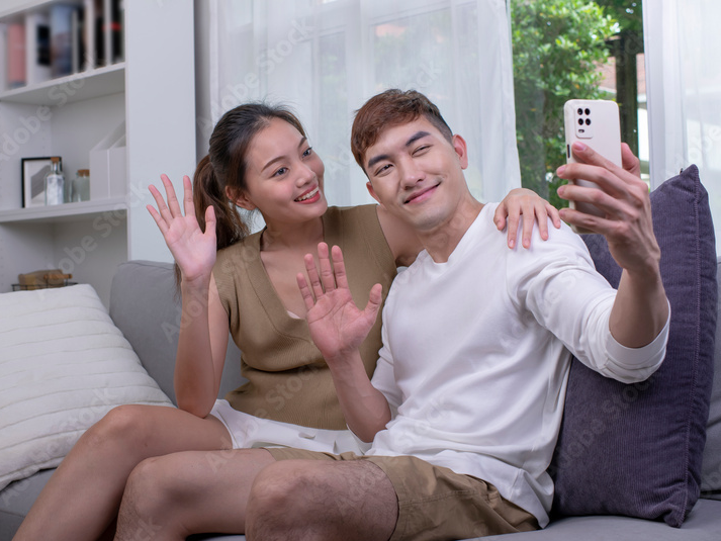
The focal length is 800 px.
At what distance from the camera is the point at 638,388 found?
1.21 metres

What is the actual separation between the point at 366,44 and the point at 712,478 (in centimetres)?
153

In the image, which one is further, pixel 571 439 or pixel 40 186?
pixel 40 186

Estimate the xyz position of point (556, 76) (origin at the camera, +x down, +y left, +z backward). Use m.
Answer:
(-0.53, -0.54, -2.23)

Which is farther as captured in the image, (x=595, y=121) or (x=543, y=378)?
(x=543, y=378)

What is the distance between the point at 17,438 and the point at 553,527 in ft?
3.40

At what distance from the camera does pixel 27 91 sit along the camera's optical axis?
290cm

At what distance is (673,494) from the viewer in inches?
46.8

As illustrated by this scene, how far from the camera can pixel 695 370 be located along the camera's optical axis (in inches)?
47.4

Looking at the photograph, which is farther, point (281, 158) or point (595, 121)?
point (281, 158)

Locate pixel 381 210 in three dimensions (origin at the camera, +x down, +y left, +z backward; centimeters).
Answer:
(-13, -4, -168)

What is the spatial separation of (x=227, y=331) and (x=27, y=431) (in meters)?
0.45

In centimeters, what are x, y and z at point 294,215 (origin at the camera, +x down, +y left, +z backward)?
(-11, 13, -159)

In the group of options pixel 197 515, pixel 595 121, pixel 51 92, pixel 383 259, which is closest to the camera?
pixel 595 121

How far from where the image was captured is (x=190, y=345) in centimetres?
143

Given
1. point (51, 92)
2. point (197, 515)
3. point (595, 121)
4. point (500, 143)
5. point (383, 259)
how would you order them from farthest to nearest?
point (51, 92), point (500, 143), point (383, 259), point (197, 515), point (595, 121)

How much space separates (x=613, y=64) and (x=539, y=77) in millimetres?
193

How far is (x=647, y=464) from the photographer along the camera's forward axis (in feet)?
3.93

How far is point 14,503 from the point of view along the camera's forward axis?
1493 millimetres

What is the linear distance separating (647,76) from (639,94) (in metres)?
0.07

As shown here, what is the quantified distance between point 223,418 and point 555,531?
67 cm

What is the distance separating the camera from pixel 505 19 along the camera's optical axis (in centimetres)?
214

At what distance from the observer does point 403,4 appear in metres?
2.30
